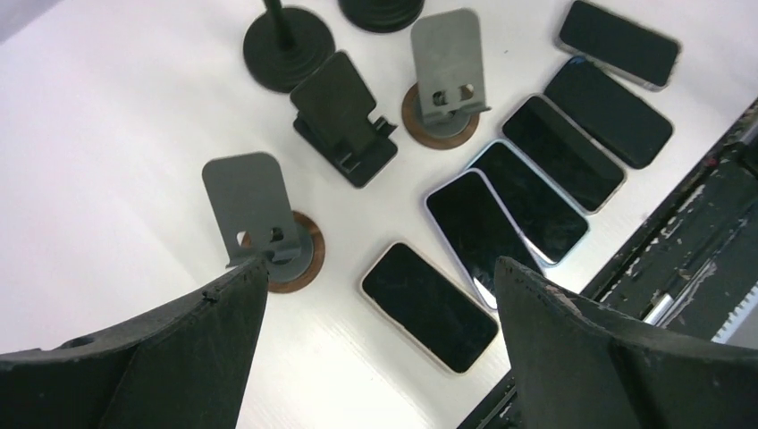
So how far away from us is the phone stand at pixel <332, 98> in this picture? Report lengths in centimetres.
Maybe 35.8 cm.
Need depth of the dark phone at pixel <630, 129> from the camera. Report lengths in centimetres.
Its depth is about 45.9 cm.
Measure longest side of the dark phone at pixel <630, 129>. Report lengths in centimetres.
My estimate is 15.2 cm.
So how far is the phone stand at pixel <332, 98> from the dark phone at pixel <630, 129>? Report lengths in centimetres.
About 35.7 cm.
